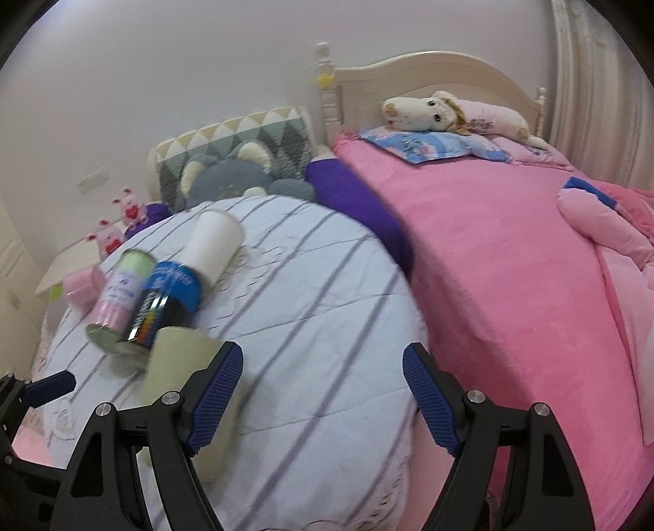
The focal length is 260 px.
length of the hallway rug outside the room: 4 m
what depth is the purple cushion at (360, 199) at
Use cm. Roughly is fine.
70
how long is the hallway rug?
the hallway rug is 4 m long.
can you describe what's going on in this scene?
it's a bedroom with a bed on the right and a round table covered by a striped cloth on the left. a few cans and rolls or cylinders sit on the table, with stuffed toys and cushions behind it. two black gripper arms with blue ribbed pads reach in from the bottom.
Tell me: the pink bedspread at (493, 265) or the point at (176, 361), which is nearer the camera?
point at (176, 361)
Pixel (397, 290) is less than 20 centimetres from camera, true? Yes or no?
no
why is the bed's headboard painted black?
it isn't black, the headboard is a cream colour.
